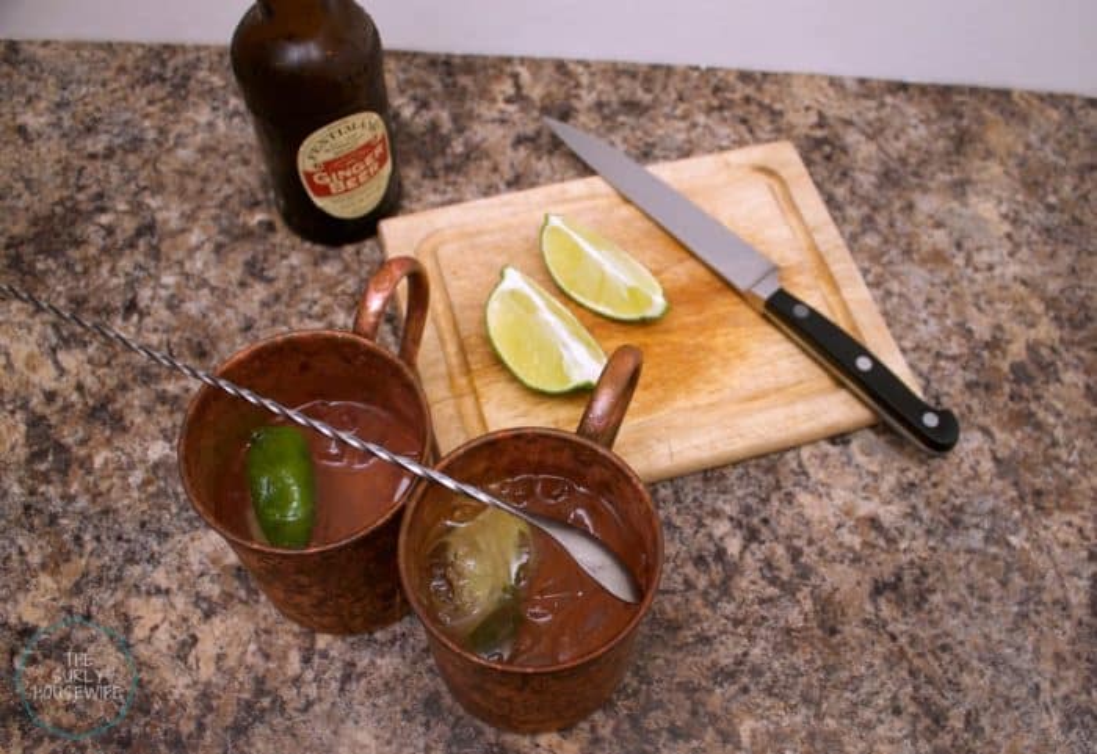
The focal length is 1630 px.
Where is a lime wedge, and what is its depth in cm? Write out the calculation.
Position in the image: (599, 271)
Opposite edges: (541, 229), (662, 315)
Apparent size = √((662 - 541)² + (315 - 229)²) = 148 px
Actual size ≈ 6.4 cm
Distance from the camera = focal length · actual size / apparent size = 1630 · 6.4 / 148 = 70.5 cm
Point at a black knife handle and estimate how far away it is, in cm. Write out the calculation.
Position in the image: (864, 373)
Opposite edges: (770, 297), (953, 445)
Apparent size = √((953 - 770)² + (445 - 297)²) = 235 px
Actual size ≈ 9.8 cm
Distance from the camera = focal length · actual size / apparent size = 1630 · 9.8 / 235 = 68.0 cm
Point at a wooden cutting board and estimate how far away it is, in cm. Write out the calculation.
Position in the image: (685, 350)
Opposite edges: (431, 303), (887, 331)
Apparent size = √((887 - 431)² + (331 - 303)²) = 457 px
Actual size ≈ 19.7 cm
Distance from the camera = focal length · actual size / apparent size = 1630 · 19.7 / 457 = 70.3 cm
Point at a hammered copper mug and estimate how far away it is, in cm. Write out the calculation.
Position in the image: (588, 472)
Opposite edges: (503, 726), (622, 347)
Apparent size = √((622 - 503)² + (726 - 347)²) = 397 px
Actual size ≈ 14.2 cm
Distance from the camera = focal length · actual size / apparent size = 1630 · 14.2 / 397 = 58.3 cm
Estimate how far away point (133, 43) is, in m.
0.801
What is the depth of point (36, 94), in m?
0.780
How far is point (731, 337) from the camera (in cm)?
69.6
